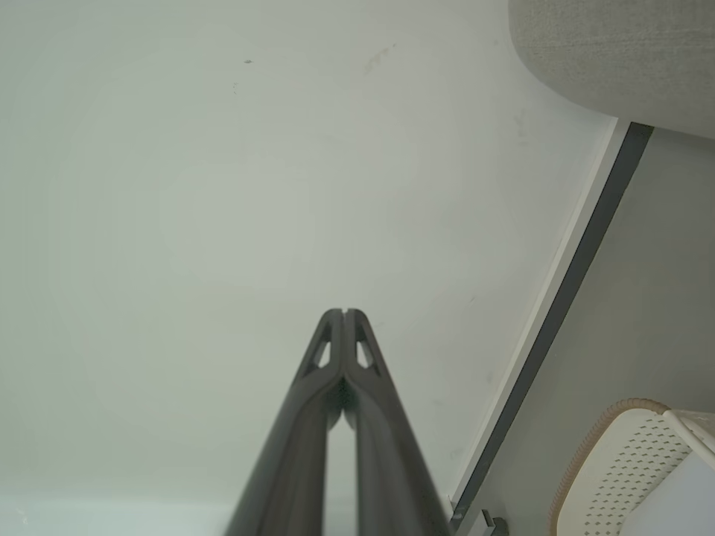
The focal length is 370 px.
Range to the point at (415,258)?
~62.3 cm
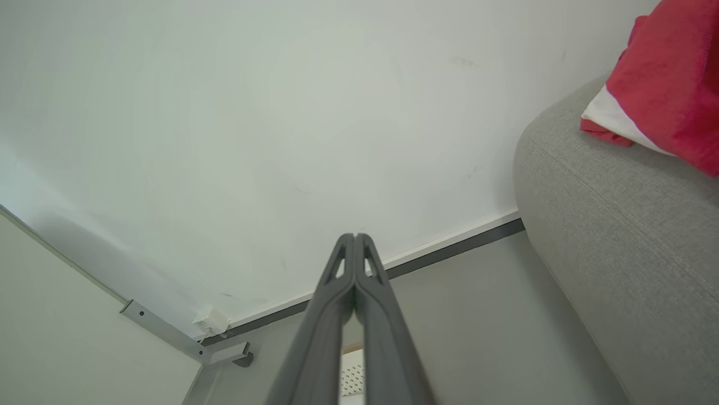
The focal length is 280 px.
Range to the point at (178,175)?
~66.9 cm
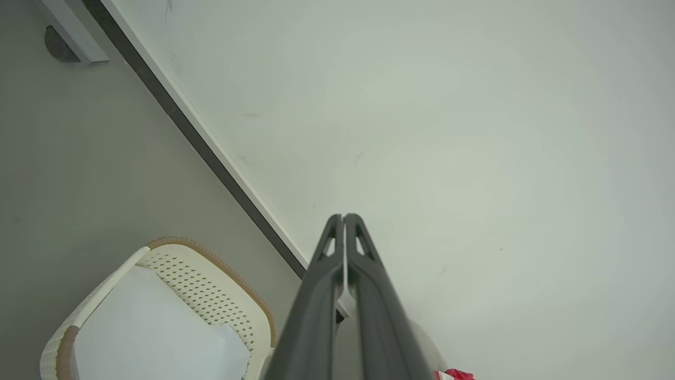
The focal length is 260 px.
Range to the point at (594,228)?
~61.5 cm
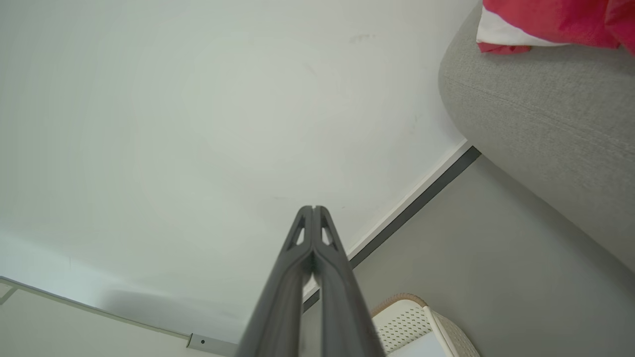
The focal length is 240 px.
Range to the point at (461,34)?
~34.1 cm
